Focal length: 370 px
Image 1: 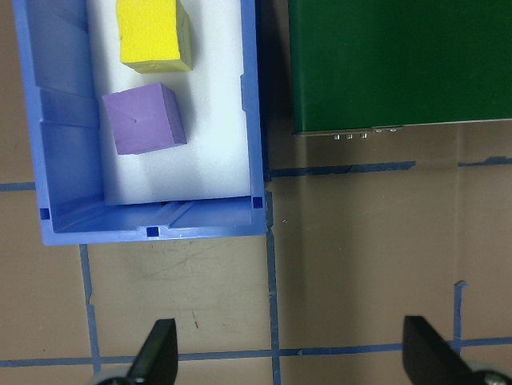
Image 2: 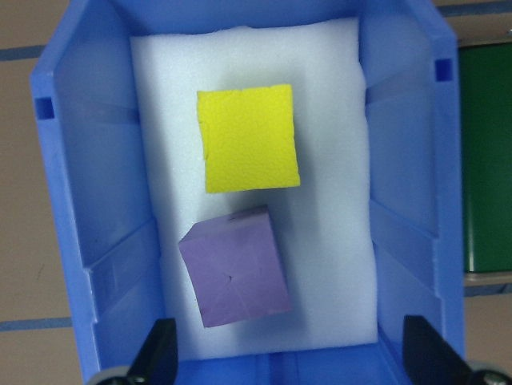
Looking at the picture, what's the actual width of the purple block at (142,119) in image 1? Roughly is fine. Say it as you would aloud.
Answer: Three inches
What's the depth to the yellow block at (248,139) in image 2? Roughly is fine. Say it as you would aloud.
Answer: Nine inches
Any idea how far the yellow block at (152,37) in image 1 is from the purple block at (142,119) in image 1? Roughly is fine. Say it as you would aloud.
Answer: Three inches
